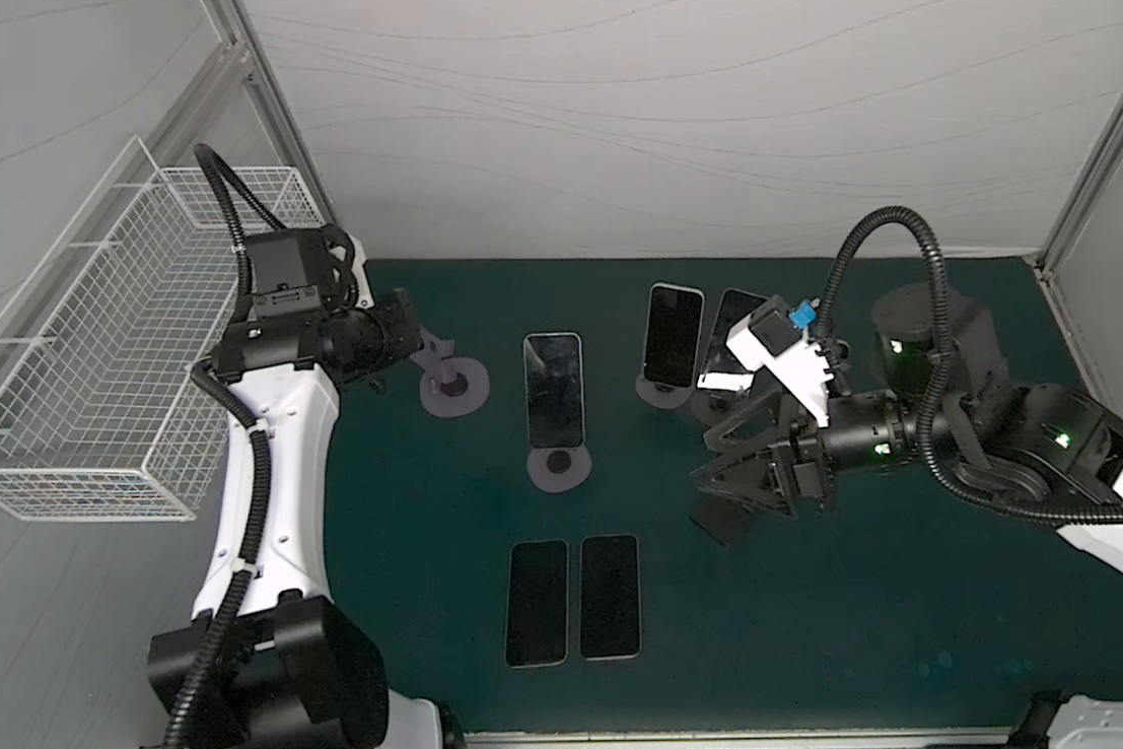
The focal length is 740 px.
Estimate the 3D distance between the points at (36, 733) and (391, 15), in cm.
83.1
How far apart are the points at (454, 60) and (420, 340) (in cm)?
47.1
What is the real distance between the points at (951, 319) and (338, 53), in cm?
87.9
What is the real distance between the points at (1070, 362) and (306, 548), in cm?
107.3
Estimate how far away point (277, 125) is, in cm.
102.8
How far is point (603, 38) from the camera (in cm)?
96.3
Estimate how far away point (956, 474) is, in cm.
47.2
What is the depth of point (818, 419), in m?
0.523
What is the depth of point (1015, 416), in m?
0.480
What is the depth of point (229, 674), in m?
0.455
